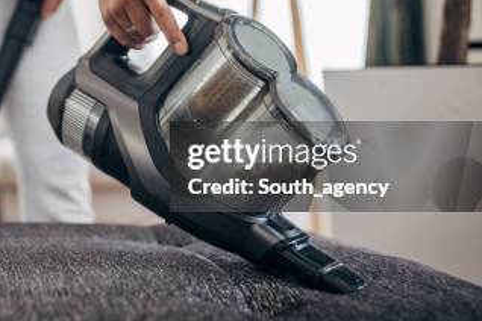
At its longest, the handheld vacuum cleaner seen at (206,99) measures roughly 0.48 meters.
